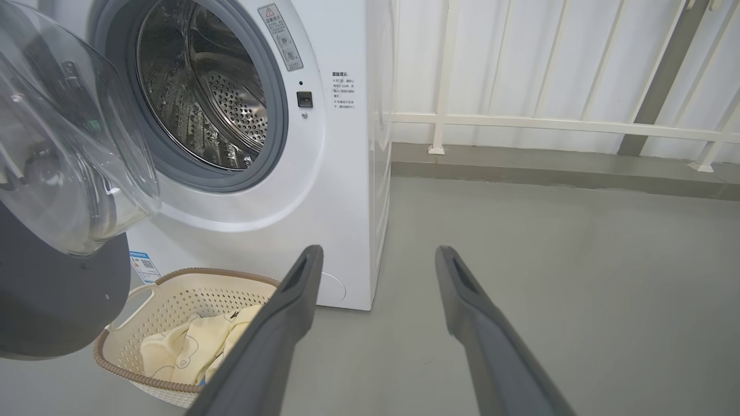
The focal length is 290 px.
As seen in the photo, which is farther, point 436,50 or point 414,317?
point 436,50

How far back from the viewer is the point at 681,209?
0.966 m

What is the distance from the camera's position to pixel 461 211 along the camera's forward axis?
98.8 centimetres

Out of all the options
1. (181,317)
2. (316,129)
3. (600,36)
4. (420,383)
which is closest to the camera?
(316,129)

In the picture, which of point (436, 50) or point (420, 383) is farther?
point (436, 50)

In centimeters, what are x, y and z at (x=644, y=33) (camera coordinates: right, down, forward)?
(99.5, -62.5, 96.4)

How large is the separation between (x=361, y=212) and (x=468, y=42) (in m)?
0.960

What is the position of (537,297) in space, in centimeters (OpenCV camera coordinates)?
(39.7, 21.1, 66.1)

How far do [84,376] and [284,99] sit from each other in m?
0.640

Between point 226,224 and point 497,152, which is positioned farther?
point 497,152

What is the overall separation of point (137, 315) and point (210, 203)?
234mm

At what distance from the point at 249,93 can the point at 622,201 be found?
1.293 m

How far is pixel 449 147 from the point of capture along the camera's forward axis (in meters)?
1.345

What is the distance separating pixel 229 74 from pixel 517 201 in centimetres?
99.5

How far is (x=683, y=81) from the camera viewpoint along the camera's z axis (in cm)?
103.0

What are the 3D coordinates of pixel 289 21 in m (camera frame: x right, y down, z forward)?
(-0.099, -0.233, 0.354)

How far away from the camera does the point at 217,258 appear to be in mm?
589

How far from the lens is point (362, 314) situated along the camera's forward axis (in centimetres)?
63.1

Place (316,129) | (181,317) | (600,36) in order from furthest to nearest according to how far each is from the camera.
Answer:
(600,36)
(181,317)
(316,129)

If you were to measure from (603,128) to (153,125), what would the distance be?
4.803 ft

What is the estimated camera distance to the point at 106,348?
434 millimetres

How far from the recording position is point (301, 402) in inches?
18.79

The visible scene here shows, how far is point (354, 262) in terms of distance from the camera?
53.7cm
